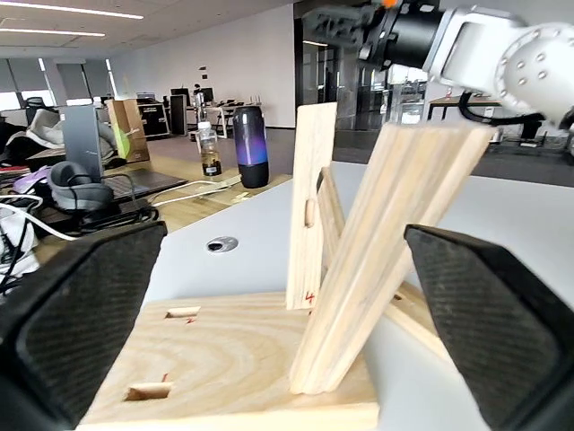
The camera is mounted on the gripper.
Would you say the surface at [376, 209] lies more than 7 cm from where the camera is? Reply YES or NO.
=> YES
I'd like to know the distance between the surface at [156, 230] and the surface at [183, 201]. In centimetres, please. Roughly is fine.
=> approx. 74 cm
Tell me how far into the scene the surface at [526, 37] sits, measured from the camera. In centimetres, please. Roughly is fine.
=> approx. 19 cm
